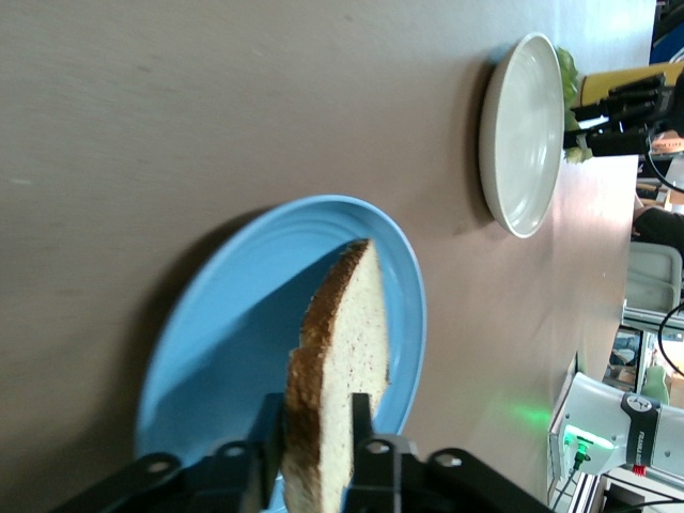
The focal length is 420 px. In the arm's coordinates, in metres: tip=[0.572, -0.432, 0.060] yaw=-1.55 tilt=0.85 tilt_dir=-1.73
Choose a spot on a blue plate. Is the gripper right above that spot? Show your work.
Blue plate: at (246, 321)
Where the gripper would land: (319, 417)
Offset right in the picture ≈ 0.009 m, after correcting for the viewing angle (in raw pixels, the point is left of the landing spot)
Offset up in the picture ≈ 0.024 m
Picture right, in the arm's axes = (cos(yaw), sin(yaw)) = (cos(-1.55), sin(-1.55)) = (0.021, -1.000)
Picture up, in the arm's axes = (-sin(yaw), cos(yaw)) = (1.000, 0.021)
Move = offset right × picture right + offset up × picture up = 0.009 × (0.021, -1.000) + 0.024 × (1.000, 0.021) = (0.024, -0.008) m
New position = tip + move = (0.572, -0.432) + (0.024, -0.008) = (0.596, -0.440) m
Distance to move = √(0.024² + (-0.008)²) = 0.025 m
Lined up (within 0.02 m)? 0.025 ≥ 0.02, so no
